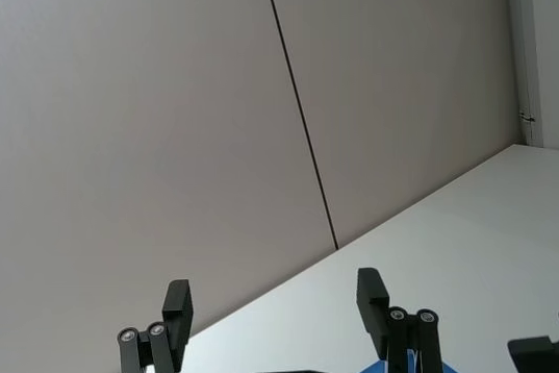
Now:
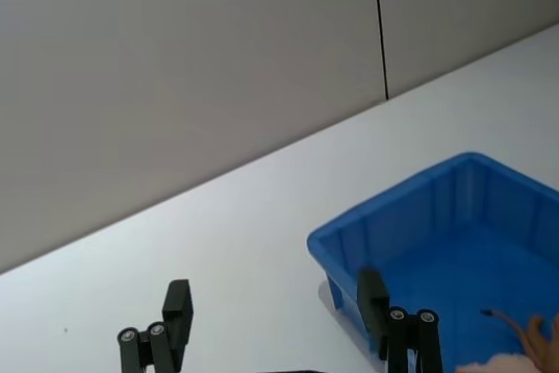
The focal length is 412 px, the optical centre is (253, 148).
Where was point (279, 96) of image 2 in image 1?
[221, 261]
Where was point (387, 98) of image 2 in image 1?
[337, 248]
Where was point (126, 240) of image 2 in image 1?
out of view
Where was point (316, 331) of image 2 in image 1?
out of view
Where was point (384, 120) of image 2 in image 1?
[334, 276]
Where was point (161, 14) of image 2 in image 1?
[87, 197]
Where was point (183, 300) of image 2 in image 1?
on the gripper
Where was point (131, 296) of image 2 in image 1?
out of view
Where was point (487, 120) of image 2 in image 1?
[436, 275]
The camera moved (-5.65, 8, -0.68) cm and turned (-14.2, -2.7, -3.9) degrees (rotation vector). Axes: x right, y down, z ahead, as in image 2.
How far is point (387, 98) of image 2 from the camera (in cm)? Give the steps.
In image 1: (337, 248)
Lens distortion: small
Corrected for the turn = (337, 248) rotated by (14.2, 2.7, 3.9) degrees = (351, 151)
Shift in y = 151 - 98 = 53 px
Pixels from centre = 151 - 148 = 3 px
Depth = (focal length · move down - pixels from centre · move ahead) / shift = (412 · 8 - 3 · (-0.68)) / 53 = (3296 - (-2.04)) / 53 = 3298.04 / 53 = 62.2 cm
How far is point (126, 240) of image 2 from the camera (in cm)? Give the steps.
In image 1: out of view, so can't triangulate
Depth ≈ 47.7 cm
